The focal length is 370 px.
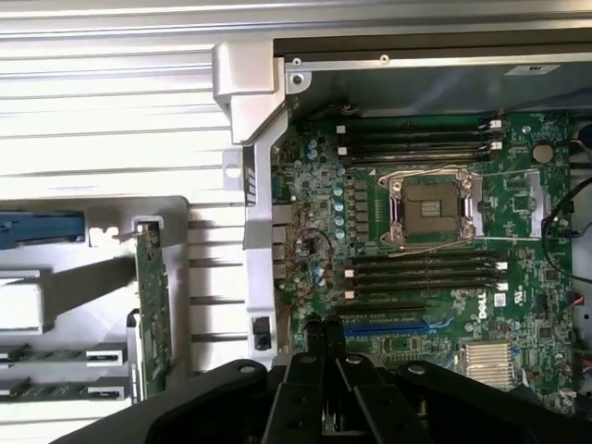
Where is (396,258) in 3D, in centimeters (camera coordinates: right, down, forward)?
(10.0, 3.2, 35.9)

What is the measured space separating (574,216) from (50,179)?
53.4 cm

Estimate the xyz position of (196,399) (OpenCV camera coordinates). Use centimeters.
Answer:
(-2.4, 4.1, 8.7)

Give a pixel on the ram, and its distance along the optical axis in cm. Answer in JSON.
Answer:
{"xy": [65, 352], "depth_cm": 36.0}

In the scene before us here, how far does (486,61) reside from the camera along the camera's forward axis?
0.677 feet

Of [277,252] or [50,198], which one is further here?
[50,198]

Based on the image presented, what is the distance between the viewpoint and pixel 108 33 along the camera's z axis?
14.52 inches

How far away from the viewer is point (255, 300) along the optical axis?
210mm

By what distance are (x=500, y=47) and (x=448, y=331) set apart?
0.26m

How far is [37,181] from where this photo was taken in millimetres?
374

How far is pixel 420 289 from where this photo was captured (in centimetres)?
36.1

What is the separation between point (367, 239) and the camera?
0.35m

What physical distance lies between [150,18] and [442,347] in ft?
1.46

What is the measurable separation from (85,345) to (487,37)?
429 mm

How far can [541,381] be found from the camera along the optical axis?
36.6 cm

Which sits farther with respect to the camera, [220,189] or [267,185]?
[220,189]

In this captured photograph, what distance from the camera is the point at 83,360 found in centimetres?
34.6

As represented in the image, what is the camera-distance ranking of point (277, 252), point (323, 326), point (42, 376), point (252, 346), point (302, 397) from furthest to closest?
point (42, 376), point (277, 252), point (252, 346), point (323, 326), point (302, 397)
